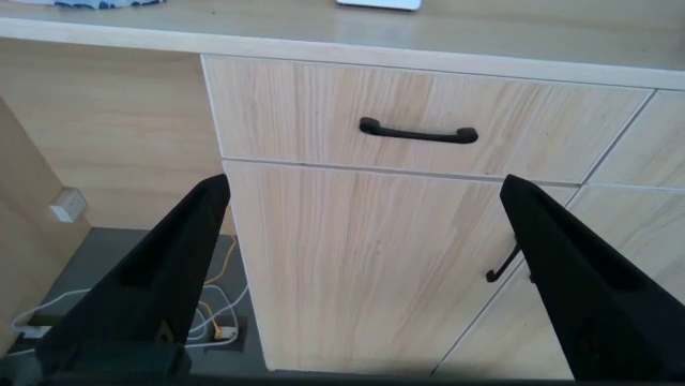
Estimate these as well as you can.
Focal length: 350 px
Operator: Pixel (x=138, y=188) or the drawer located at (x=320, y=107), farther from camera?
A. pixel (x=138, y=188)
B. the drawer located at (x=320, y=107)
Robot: A
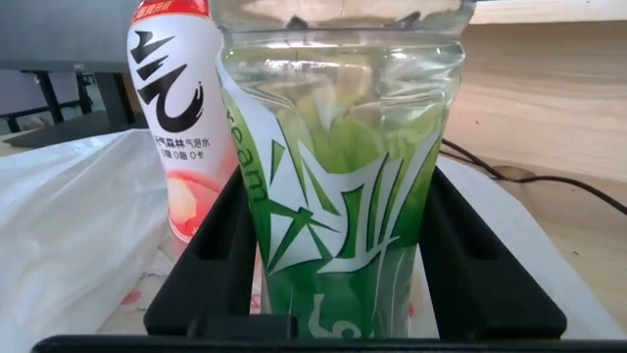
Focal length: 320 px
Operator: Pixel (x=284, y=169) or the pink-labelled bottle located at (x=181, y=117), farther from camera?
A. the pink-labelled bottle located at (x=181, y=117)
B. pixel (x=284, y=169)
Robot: A
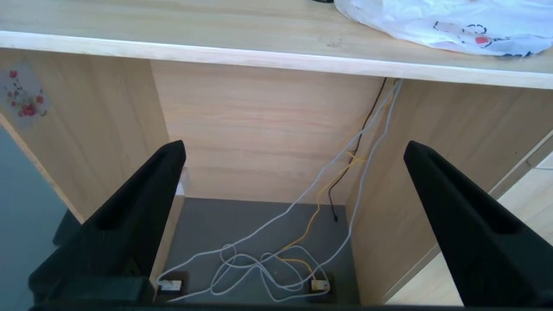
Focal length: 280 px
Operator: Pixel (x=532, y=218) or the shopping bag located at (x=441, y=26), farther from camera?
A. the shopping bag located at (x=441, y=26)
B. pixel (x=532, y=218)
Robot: B
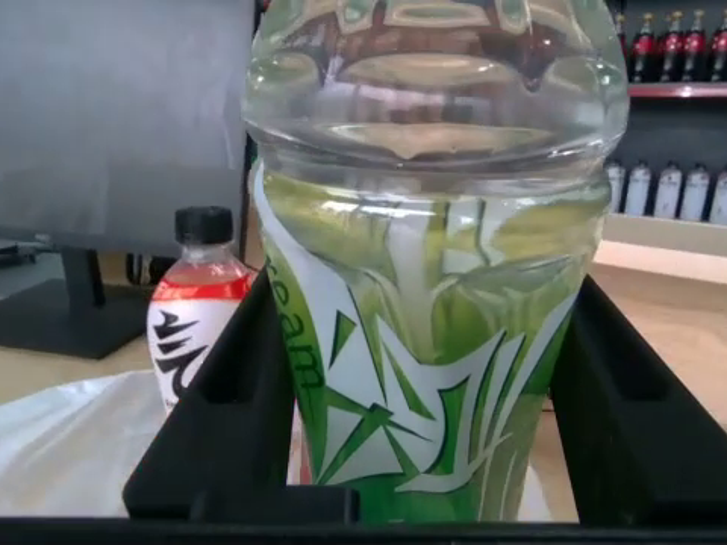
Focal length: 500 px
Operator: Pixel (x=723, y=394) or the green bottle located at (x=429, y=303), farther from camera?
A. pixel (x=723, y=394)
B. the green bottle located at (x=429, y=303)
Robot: A
